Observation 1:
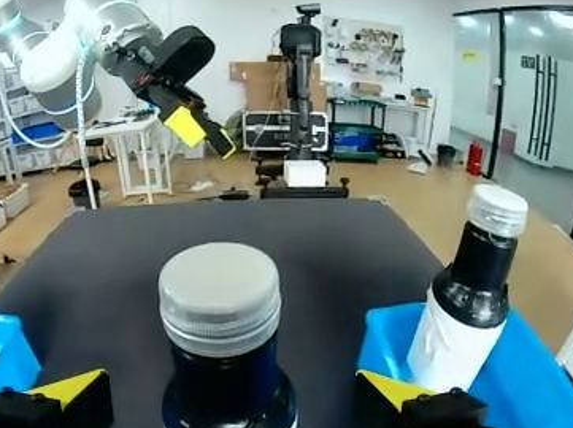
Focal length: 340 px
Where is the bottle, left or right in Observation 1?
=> right
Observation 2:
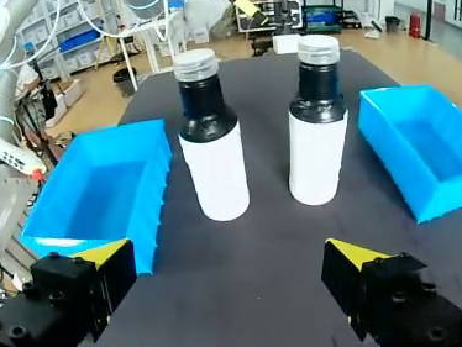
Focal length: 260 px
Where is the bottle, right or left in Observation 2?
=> right
